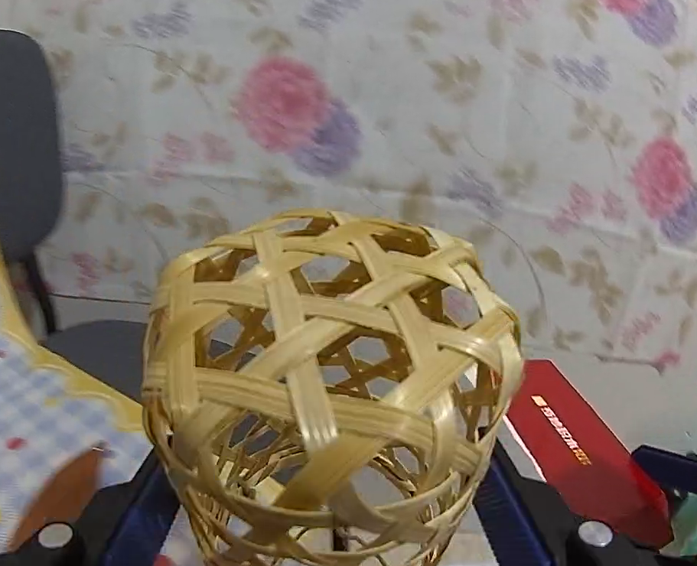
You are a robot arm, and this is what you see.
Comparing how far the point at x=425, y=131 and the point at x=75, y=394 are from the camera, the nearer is the point at x=75, y=394.
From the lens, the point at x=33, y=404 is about 32.7 cm away.
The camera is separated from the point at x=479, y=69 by 49.4 cm.
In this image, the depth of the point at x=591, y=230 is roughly 56.3 cm.
